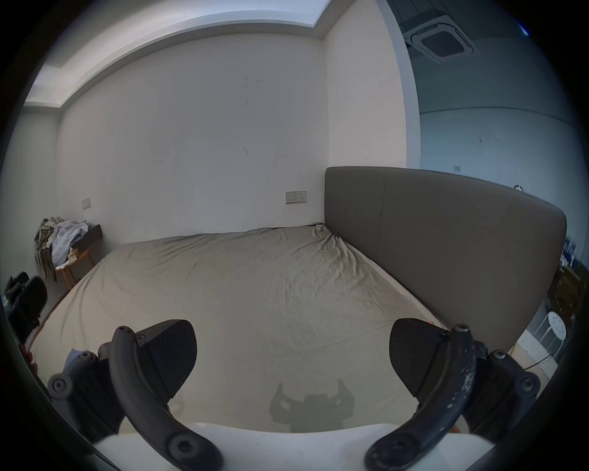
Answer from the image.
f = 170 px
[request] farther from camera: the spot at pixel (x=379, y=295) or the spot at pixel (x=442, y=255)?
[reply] the spot at pixel (x=379, y=295)
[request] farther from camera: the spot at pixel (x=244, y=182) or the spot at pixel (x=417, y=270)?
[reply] the spot at pixel (x=244, y=182)
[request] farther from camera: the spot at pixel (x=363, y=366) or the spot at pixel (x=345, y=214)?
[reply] the spot at pixel (x=345, y=214)
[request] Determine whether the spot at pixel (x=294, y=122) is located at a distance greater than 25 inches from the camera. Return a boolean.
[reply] true
